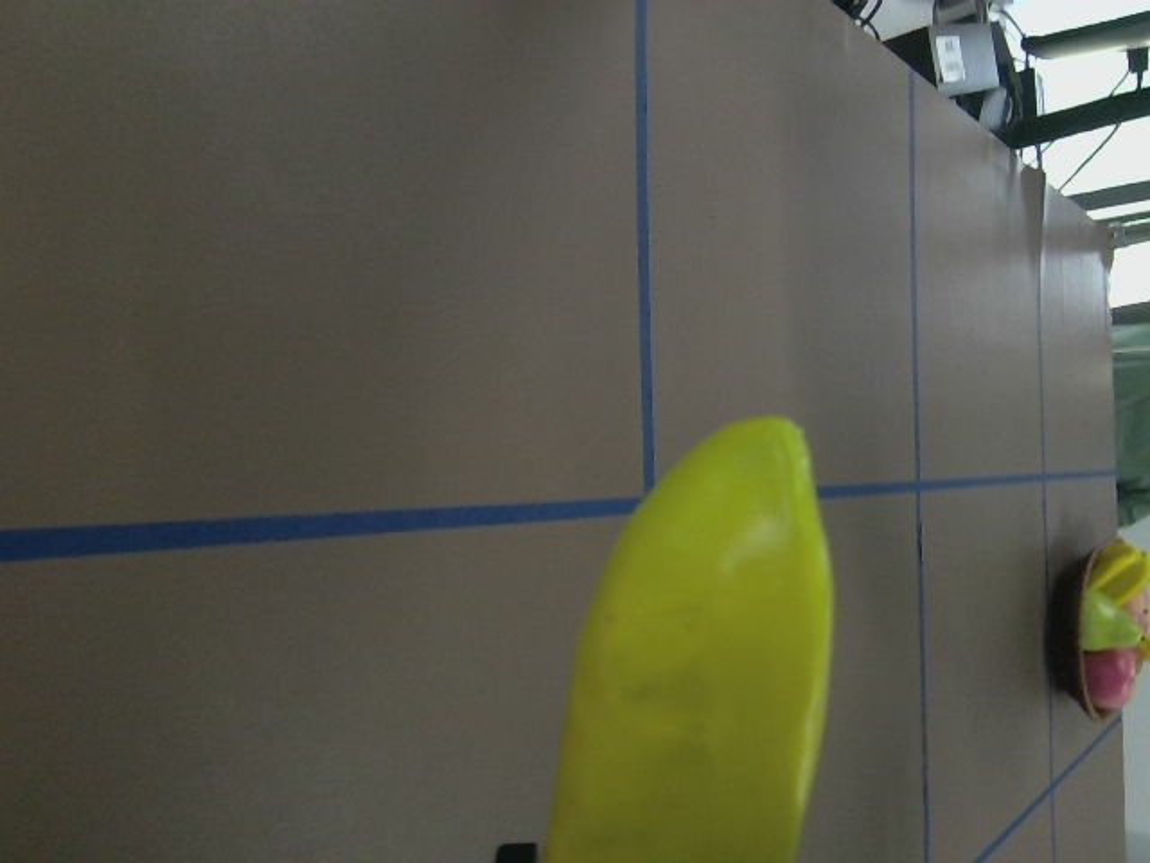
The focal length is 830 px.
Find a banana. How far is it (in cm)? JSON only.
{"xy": [696, 709], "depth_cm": 12.6}
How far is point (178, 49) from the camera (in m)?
0.302
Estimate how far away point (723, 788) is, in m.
0.126
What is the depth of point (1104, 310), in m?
1.279
